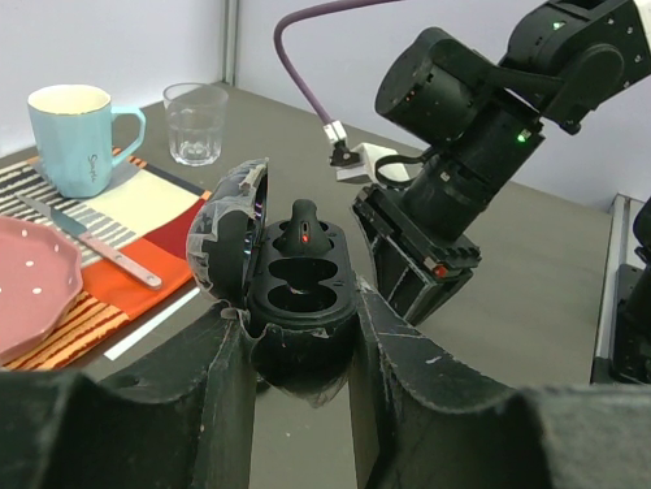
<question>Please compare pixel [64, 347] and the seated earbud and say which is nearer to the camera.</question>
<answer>The seated earbud</answer>
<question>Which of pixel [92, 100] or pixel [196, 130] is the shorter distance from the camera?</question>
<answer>Pixel [92, 100]</answer>
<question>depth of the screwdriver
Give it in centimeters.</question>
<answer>Screwdriver not found</answer>
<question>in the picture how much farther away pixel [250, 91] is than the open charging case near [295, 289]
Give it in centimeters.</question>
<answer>88.2 centimetres</answer>
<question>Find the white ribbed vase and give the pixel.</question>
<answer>No white ribbed vase visible</answer>
